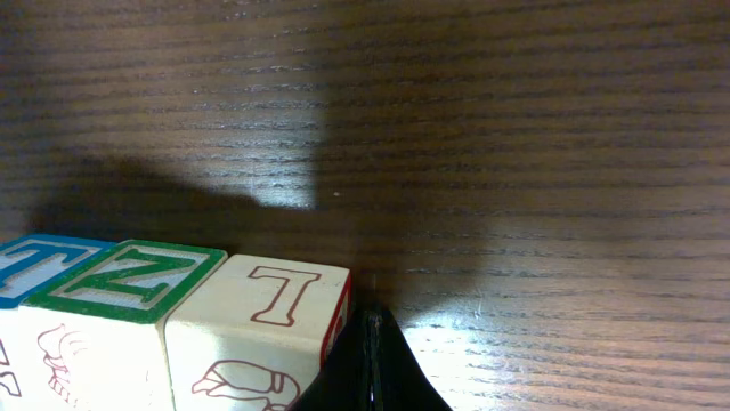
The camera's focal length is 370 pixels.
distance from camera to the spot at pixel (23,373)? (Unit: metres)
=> 0.078 metres
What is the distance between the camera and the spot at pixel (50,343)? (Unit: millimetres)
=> 74 millimetres
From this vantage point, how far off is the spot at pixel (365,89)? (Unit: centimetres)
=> 7.7 centimetres
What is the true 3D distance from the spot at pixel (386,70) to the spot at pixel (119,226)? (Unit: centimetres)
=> 7.9 centimetres
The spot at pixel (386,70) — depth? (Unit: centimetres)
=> 7.5 centimetres
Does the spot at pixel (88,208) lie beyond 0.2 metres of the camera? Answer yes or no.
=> no
